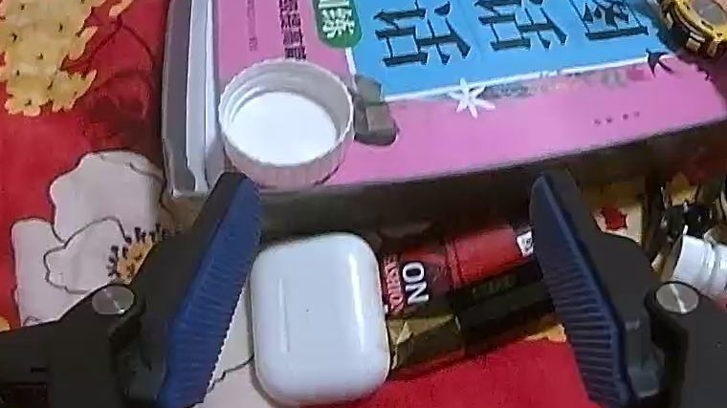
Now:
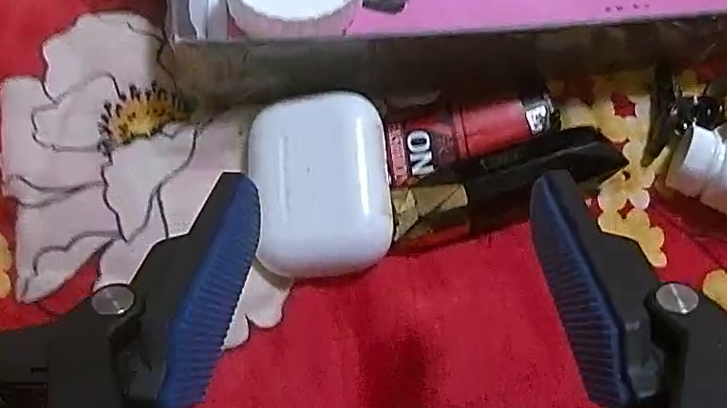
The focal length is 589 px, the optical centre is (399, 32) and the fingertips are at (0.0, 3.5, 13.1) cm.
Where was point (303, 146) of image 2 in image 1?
[300, 287]
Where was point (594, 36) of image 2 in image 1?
[584, 156]
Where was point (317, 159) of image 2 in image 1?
[314, 299]
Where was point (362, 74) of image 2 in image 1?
[355, 210]
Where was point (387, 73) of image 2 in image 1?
[380, 206]
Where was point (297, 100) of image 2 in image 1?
[293, 242]
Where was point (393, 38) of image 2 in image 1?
[385, 183]
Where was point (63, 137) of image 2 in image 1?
[75, 278]
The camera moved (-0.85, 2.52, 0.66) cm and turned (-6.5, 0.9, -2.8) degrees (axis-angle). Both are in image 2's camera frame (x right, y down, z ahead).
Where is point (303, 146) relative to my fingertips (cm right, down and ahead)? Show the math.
In image 1: (300, 287)
Lens distortion: too large to triangulate
Depth ≈ 17.5 cm
Right of the camera = (x - centre x) × depth / focal length = (303 - 399) × 17.5 / 589 = -2.9 cm
Down from the camera = (y - centre y) × depth / focal length = (146 - 32) × 17.5 / 589 = 3.4 cm
From the fingertips = (right, down, depth) - fingertips = (-2.9, 3.4, 17.5) - (0.0, 3.5, 13.1) = (-2.9, -0.1, 4.4) cm
Between the fingers? no
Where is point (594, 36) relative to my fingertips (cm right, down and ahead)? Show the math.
In image 1: (584, 156)
Lens distortion: too large to triangulate
Depth ≈ 19.8 cm
Right of the camera ≈ 6.8 cm
Down from the camera ≈ 0.2 cm
From the fingertips = (right, down, depth) - fingertips = (6.8, 0.2, 19.8) - (0.0, 3.5, 13.1) = (6.8, -3.3, 6.7) cm
Between the fingers? no
